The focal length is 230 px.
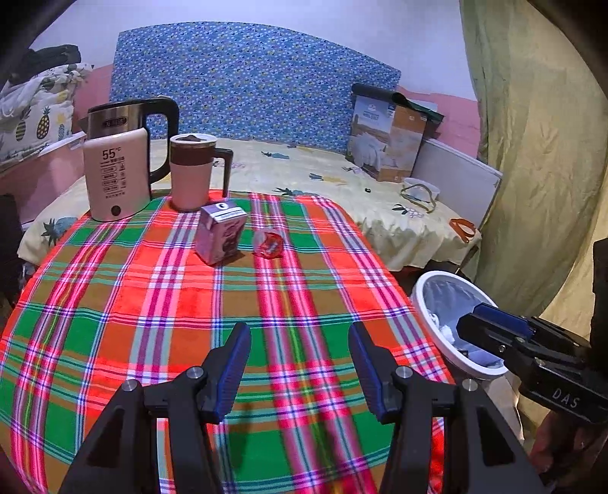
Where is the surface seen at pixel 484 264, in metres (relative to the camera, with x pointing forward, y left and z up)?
(0.935, -0.936, 0.012)

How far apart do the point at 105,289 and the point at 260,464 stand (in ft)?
0.835

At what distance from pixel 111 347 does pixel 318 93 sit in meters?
1.612

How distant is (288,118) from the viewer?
1275 mm

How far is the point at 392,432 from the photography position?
16.5cm

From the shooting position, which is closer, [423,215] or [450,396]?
[450,396]

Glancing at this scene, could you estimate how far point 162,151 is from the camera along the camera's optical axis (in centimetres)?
91.7

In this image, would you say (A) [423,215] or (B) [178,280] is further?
(A) [423,215]

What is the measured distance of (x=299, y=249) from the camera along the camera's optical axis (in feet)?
1.202

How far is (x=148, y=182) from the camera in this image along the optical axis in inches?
14.68

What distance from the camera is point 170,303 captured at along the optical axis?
22.9 cm

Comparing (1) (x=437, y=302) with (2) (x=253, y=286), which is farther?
(1) (x=437, y=302)

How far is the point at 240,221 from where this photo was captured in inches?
11.15

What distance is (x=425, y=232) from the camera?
31.76 inches

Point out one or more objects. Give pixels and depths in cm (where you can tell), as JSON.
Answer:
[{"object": "kettle", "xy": [113, 179], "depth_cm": 28.3}, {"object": "purple carton", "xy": [222, 236], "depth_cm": 27.3}, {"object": "white bin", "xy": [425, 300]}]

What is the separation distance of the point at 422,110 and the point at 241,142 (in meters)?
1.123

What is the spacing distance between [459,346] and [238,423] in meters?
0.457

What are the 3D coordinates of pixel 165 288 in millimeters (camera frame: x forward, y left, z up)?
(242, 160, -26)
